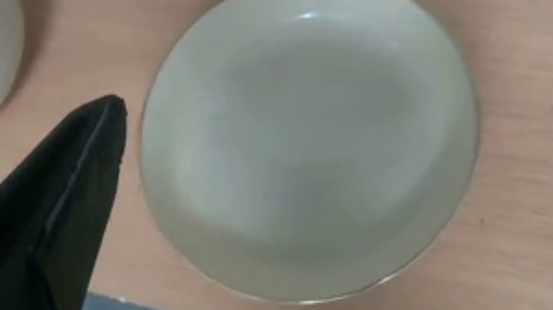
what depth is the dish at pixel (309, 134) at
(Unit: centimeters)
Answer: approx. 28.2 centimeters
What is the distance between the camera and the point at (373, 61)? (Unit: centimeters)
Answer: approx. 28.1 centimeters
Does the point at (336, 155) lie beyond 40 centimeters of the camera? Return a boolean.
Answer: false
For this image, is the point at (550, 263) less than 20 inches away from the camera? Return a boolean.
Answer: true
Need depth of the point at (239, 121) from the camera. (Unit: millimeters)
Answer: approx. 289 millimeters
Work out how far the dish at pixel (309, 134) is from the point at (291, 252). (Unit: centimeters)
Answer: approx. 5.7 centimeters
